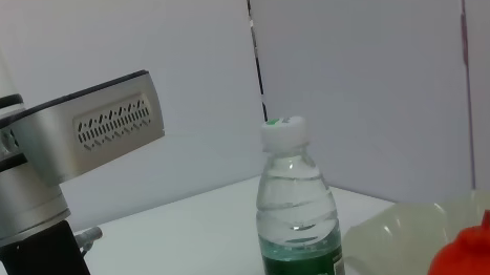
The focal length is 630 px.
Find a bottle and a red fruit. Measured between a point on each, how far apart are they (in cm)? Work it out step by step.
Bottle: pixel (297, 218), depth ~ 45.1 cm
Red fruit: pixel (465, 267), depth ~ 46.3 cm
Gap across the image ~ 12.7 cm
Depth gap = 46.3 - 45.1 = 1.2 cm
Distance = sqrt(gap across the image**2 + depth gap**2) = sqrt(12.7**2 + 1.2**2) = 12.8 cm
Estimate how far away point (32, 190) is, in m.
0.382
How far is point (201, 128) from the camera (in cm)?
96.9
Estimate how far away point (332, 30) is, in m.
0.783
